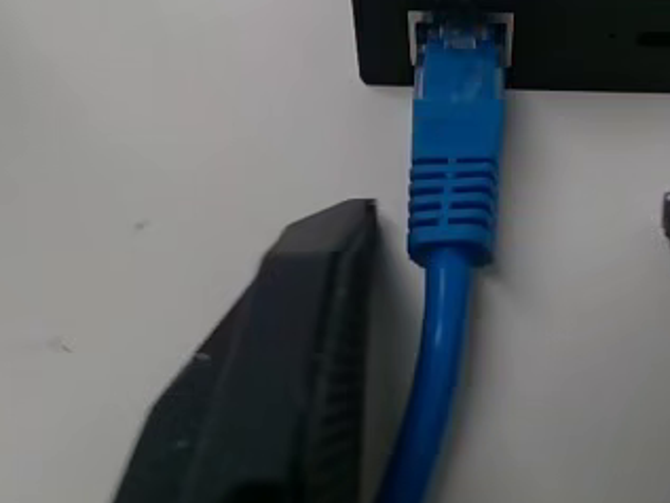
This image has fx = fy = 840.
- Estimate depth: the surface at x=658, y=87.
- Somewhere near 11.5 cm.
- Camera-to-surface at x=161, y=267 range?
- Estimated at 11.3 cm.
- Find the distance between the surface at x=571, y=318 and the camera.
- Somewhere near 10.2 cm.
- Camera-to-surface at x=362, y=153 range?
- Depth: 11.8 cm.
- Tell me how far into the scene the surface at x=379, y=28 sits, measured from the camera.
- The camera is 10.8 cm from the surface at x=379, y=28.
